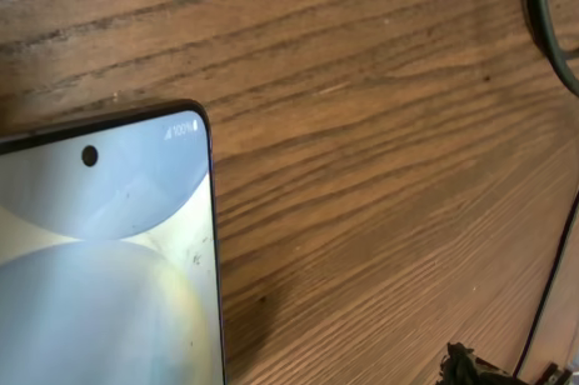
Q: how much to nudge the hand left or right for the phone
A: Left by 44mm.
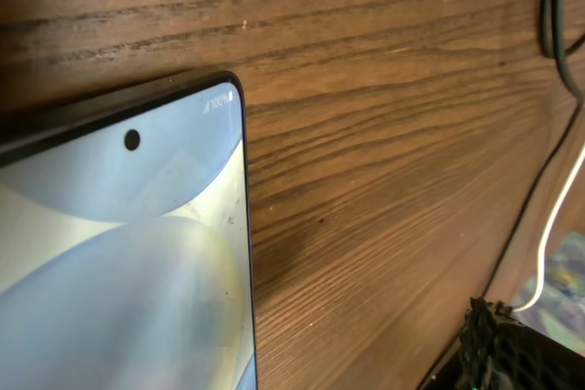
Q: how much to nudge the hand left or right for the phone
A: Left by 44mm.
